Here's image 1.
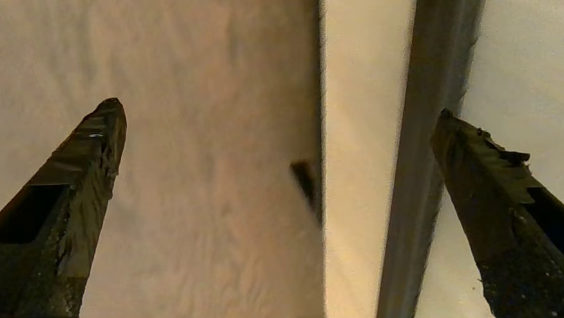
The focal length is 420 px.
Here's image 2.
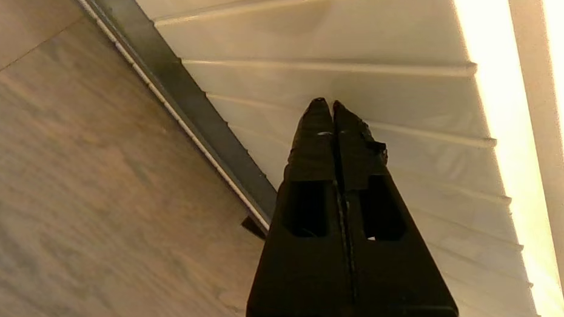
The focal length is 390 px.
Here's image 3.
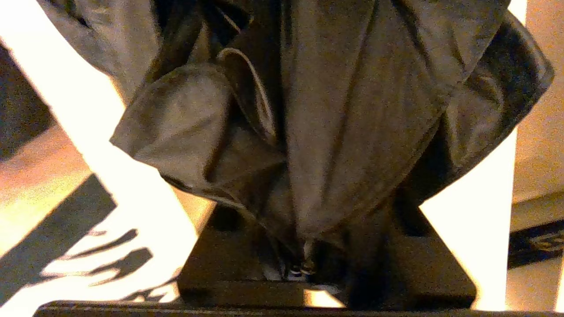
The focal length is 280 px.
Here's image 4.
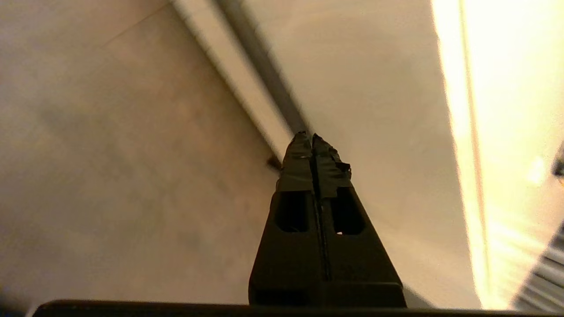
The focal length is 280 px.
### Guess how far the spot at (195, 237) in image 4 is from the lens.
564 mm

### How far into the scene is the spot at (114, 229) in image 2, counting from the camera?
468 mm

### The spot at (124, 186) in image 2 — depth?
467 mm

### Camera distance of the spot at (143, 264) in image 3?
668 mm

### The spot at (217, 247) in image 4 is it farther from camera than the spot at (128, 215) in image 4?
Yes

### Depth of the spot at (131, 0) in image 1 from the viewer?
360 mm

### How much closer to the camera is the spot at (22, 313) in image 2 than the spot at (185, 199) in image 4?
109 mm

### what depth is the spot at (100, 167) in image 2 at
447 mm

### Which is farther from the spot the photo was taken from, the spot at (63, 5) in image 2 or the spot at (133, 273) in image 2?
The spot at (133, 273) in image 2

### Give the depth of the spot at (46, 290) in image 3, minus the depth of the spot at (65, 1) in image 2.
237 mm

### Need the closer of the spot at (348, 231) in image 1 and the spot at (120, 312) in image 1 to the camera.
The spot at (348, 231) in image 1

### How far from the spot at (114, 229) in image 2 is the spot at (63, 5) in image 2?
252 mm

